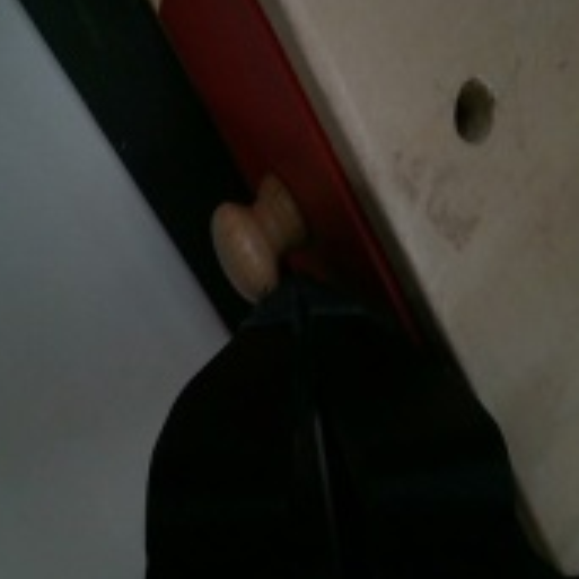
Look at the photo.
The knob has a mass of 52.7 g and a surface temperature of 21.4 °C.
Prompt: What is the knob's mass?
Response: The knob's mass is 52.7 g.

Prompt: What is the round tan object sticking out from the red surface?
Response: Knob

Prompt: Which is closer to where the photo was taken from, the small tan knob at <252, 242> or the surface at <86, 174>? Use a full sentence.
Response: Comparing the small tan knob at <252, 242> and the surface at <86, 174>, the smaller distance from the camera belongs to the small tan knob at <252, 242>.

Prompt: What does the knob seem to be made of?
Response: Light-coloured wood

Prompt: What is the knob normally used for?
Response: It is normally gripped by hand to pull or move the thing it's fixed to.

